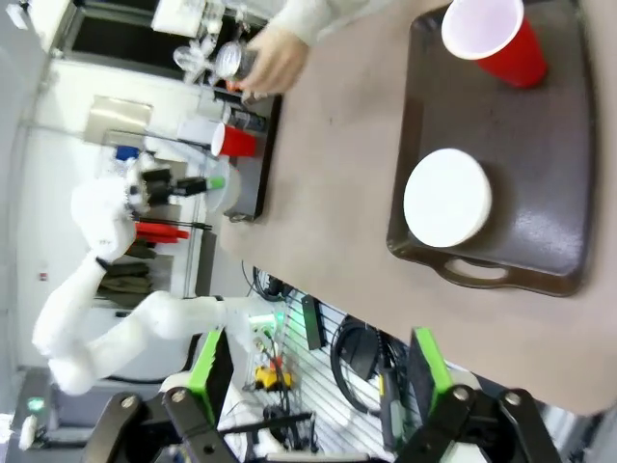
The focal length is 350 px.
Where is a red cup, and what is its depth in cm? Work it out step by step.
Pixel: (232, 142)
Edges: (212, 139), (256, 141)
Size in the image = √((256 - 212)² + (141 - 139)²) = 44 px
Actual size ≈ 13.2 cm
Distance = focal length × actual size / size in the image = 350 × 13.2 / 44 = 105.0 cm
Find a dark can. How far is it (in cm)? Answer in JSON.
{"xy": [236, 118], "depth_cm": 92.8}
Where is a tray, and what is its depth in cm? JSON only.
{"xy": [530, 137], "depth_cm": 33.6}
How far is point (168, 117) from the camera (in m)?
4.26
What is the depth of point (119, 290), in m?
3.82
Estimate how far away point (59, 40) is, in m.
3.31
